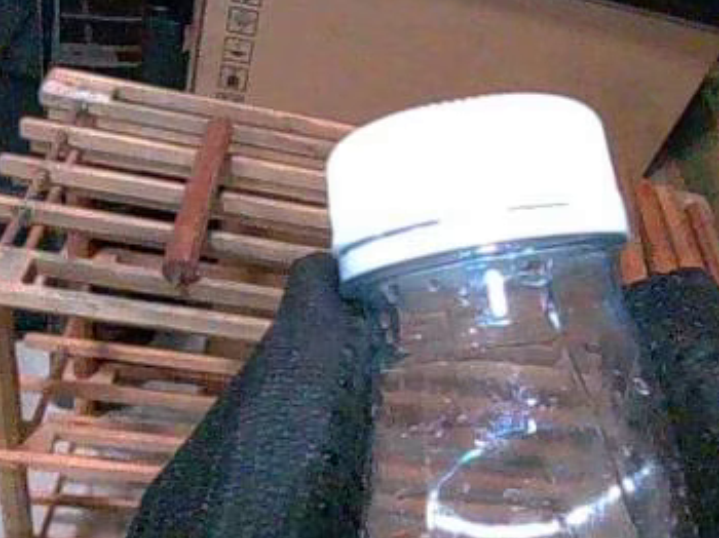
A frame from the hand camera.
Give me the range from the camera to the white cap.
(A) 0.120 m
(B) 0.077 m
B
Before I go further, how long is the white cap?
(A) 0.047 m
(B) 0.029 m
B
